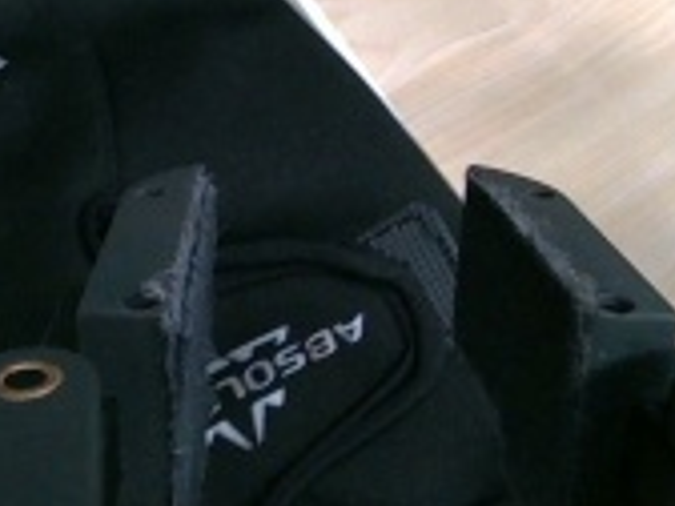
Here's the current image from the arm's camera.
Does the spot at pixel x=255, y=138 lie beyond 10 inches of the camera? (yes/no) No.
Would the spot at pixel x=287, y=6 be more than 16 inches from the camera in this shot? (yes/no) No.
Measure the straight-line distance from the spot at pixel x=287, y=6 to the spot at pixel x=202, y=46. Give it in inches. Approx. 0.9 inches.
